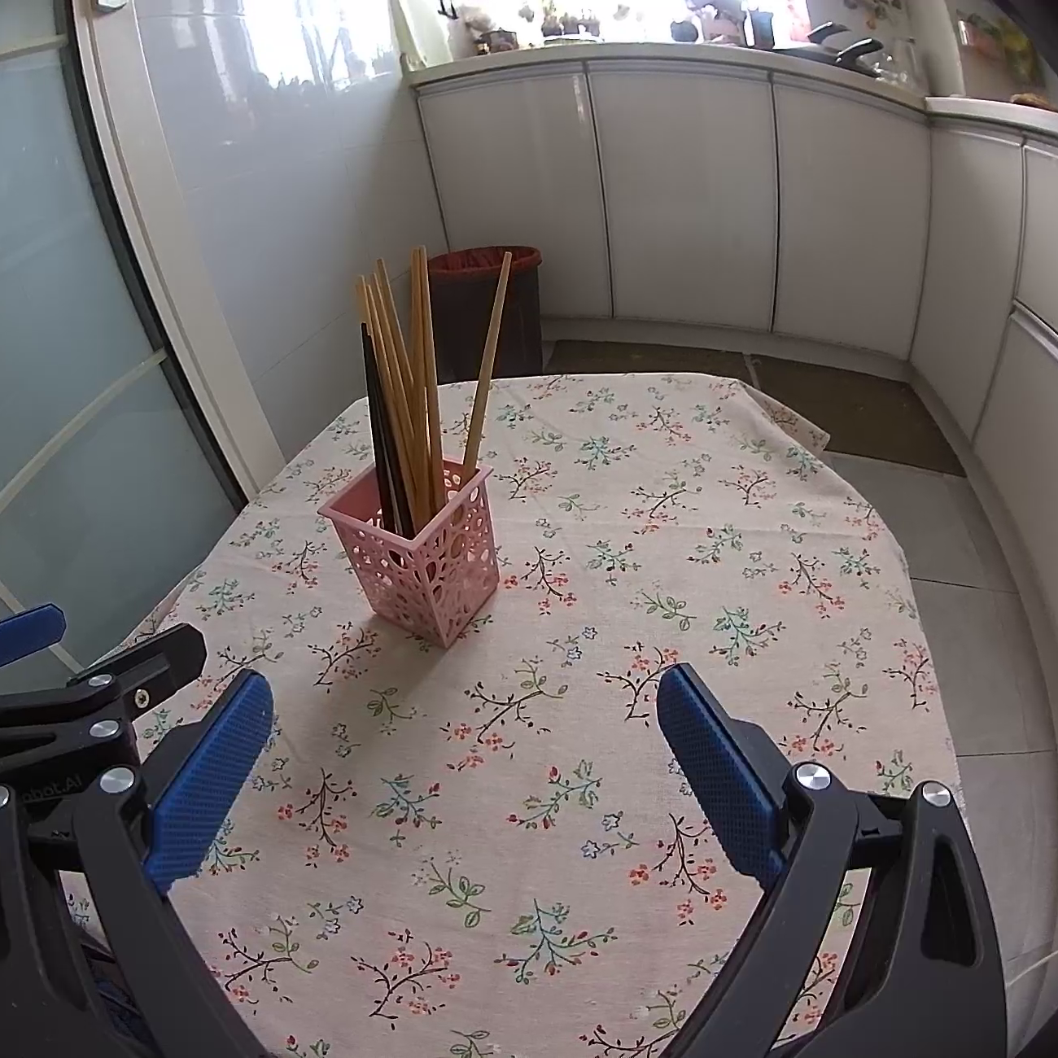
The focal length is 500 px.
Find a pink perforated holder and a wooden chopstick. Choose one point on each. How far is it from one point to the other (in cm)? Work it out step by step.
Pink perforated holder: at (431, 582), depth ≈ 28.6 cm
Wooden chopstick: at (481, 405), depth ≈ 28.0 cm
Difference in the image plane ≈ 10.5 cm
Depth difference = 28.6 - 28.0 = 0.6 cm
Straight-line distance = √(difference in the image plane² + depth difference²) = √(10.5² + 0.6²) = 10.5 cm
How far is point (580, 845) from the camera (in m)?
0.221
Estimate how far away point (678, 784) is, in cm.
23.1
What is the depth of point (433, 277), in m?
0.914
